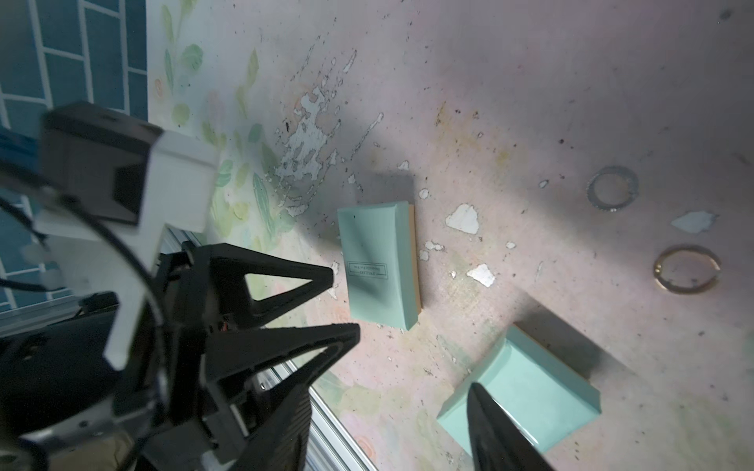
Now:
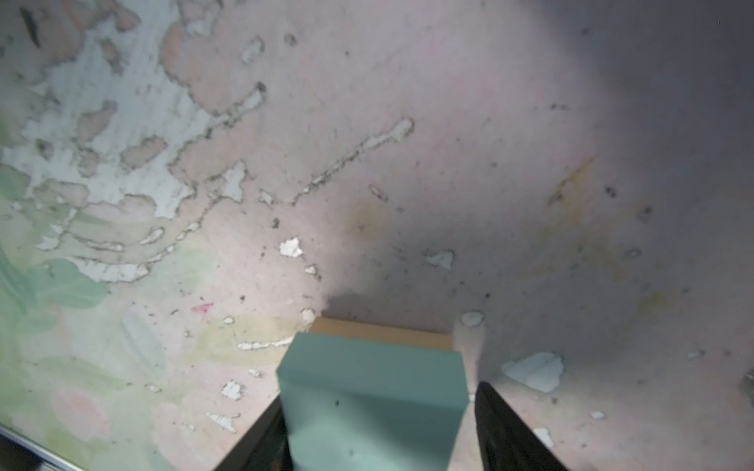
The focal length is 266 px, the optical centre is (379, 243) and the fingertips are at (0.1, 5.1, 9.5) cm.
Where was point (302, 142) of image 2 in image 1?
[352, 134]
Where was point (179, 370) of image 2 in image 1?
[316, 258]
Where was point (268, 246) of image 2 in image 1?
[344, 181]
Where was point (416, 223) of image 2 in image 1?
[391, 152]
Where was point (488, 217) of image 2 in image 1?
[416, 140]
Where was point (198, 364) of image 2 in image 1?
[322, 253]
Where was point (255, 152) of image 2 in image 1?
[338, 143]
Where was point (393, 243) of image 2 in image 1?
[385, 164]
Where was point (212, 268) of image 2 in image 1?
[327, 198]
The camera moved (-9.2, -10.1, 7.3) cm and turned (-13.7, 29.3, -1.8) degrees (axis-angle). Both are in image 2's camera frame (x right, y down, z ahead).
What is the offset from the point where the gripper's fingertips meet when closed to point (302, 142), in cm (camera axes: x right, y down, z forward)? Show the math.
Same point in image 1: (352, 134)
Lens distortion: small
Corrected for the turn = (352, 134) rotated by (13.7, -29.3, 1.8) degrees = (178, 6)
Disparity in y = 6 - 142 = -136 px
Pixels from centre = 6 - 243 = -237 px
Depth = (focal length * move down - pixels from centre * move ahead) / disparity = (266 * (-10.1) - (-237) * 7.3) / (-136) = (-2686.6 - (-1730.1)) / (-136) = -956.5 / (-136) = 7.0 cm
Right of the camera: about -2.1 cm
Down from the camera: about -2.5 cm
From the fingertips = (right, down, depth) - fingertips = (-2.1, -2.5, 7.0) - (0.1, 5.1, 9.5) = (-2.2, -7.6, -2.5) cm
Would closing now pinch that exact spot? no
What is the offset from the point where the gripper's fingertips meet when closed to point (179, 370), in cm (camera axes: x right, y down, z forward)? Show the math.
Same point in image 1: (316, 258)
Lens distortion: small
Corrected for the turn = (316, 258) rotated by (13.7, -29.3, 1.8) degrees = (131, 181)
Disparity in y = 181 - 370 = -189 px
Pixels from centre = 181 - 243 = -62 px
Depth = (focal length * move down - pixels from centre * move ahead) / disparity = (266 * (-10.1) - (-62) * 7.3) / (-189) = (-2686.6 - (-452.6)) / (-189) = -2234 / (-189) = 11.8 cm
Right of the camera: about -8.9 cm
Down from the camera: about 5.3 cm
From the fingertips = (right, down, depth) - fingertips = (-8.9, 5.3, 11.8) - (0.1, 5.1, 9.5) = (-9.0, 0.2, 2.3) cm
Would closing now pinch that exact spot? no
